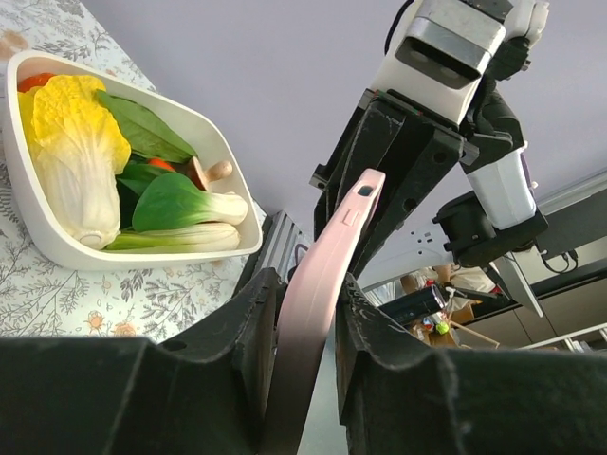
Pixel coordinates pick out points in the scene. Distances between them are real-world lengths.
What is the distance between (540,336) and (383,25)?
434.0cm

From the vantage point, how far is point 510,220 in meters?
0.475

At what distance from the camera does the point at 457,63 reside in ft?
0.577

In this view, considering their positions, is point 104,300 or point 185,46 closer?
point 104,300

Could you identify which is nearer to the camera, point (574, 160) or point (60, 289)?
point (60, 289)

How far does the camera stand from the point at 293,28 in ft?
2.271

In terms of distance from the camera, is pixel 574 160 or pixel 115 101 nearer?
pixel 115 101

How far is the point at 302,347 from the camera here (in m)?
0.089

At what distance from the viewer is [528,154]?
30.10 inches

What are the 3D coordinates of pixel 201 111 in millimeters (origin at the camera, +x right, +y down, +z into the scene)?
(-224, -260, 801)

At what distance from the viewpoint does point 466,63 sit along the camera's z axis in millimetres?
173

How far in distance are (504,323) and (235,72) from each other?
4.548 m

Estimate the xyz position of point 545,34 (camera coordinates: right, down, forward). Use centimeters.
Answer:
(42.1, -34.4, 63.9)

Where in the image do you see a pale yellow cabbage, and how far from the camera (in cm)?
[76, 142], 39.7 cm

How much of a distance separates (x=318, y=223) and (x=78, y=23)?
632mm

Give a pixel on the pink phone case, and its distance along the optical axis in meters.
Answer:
(327, 246), 0.109 meters

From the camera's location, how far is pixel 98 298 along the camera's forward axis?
43.2 centimetres

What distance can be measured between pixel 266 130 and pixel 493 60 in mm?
668

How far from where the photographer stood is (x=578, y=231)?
3.056 feet
